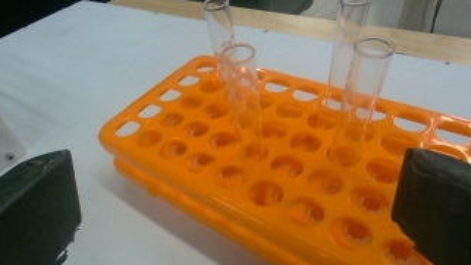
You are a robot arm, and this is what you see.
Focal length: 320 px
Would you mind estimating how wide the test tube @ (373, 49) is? 1.5 cm
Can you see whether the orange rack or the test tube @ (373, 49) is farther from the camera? The orange rack
